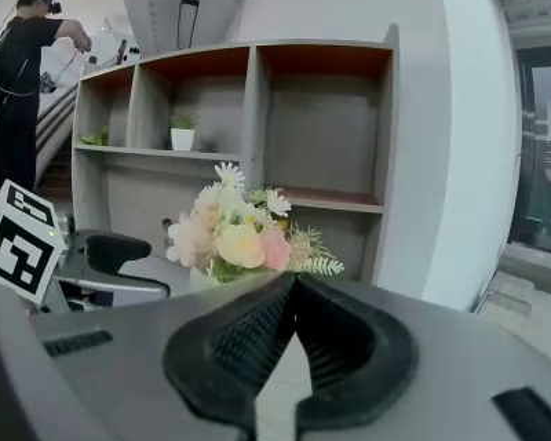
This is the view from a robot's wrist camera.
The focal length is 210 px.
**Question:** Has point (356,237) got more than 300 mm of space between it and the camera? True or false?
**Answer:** True

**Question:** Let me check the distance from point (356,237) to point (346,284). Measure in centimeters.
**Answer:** 40

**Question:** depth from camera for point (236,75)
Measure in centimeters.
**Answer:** 45

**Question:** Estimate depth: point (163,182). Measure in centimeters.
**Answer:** 59

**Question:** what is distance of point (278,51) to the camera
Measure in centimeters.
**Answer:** 31

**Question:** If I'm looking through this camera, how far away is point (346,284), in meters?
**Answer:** 0.10

